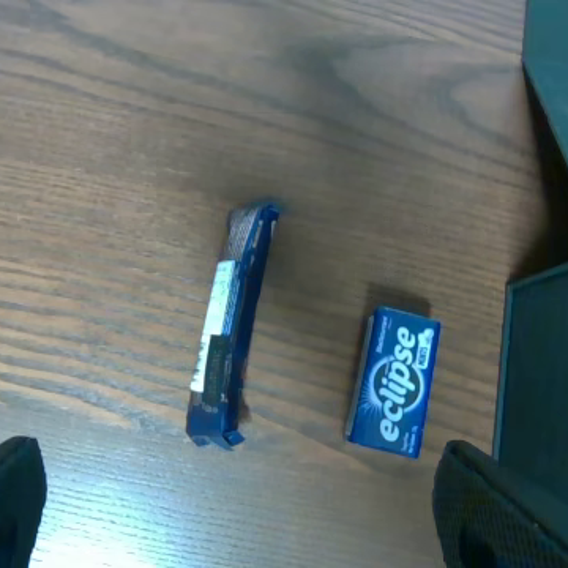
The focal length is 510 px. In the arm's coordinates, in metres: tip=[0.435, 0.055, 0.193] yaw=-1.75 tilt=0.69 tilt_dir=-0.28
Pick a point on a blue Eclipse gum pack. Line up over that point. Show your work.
Blue Eclipse gum pack: pixel (384, 426)
Where the gripper would land: (202, 427)
Error right in the picture ≈ 0.097 m
Error up in the picture ≈ 0.001 m
Picture right, in the arm's axes = (cos(yaw), sin(yaw)) = (cos(-1.75), sin(-1.75)) = (-0.178, -0.984)
Picture up, in the arm's axes = (-sin(yaw), cos(yaw)) = (0.984, -0.178)
Move = error right × picture right + error up × picture up = 0.097 × (-0.178, -0.984) + 0.001 × (0.984, -0.178) = (-0.016, -0.096) m
New position = tip + move = (0.435, 0.055) + (-0.016, -0.096) = (0.419, -0.041) m
Distance to move = √((-0.016)² + (-0.096)²) = 0.097 m
Already lined up (within 0.02 m)? 0.097 ≥ 0.02, so no
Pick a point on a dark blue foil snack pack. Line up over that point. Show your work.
Dark blue foil snack pack: pixel (216, 385)
Where the gripper would land: (202, 427)
Error right in the picture ≈ 0.006 m
Error up in the picture ≈ 0.021 m
Picture right, in the arm's axes = (cos(yaw), sin(yaw)) = (cos(-1.75), sin(-1.75)) = (-0.178, -0.984)
Picture up, in the arm's axes = (-sin(yaw), cos(yaw)) = (0.984, -0.178)
Move = error right × picture right + error up × picture up = 0.006 × (-0.178, -0.984) + 0.021 × (0.984, -0.178) = (0.020, -0.010) m
New position = tip + move = (0.435, 0.055) + (0.020, -0.010) = (0.455, 0.045) m
Distance to move = √(0.020² + (-0.010)²) = 0.022 m
Already lined up (within 0.02 m)? 0.022 ≥ 0.02, so no
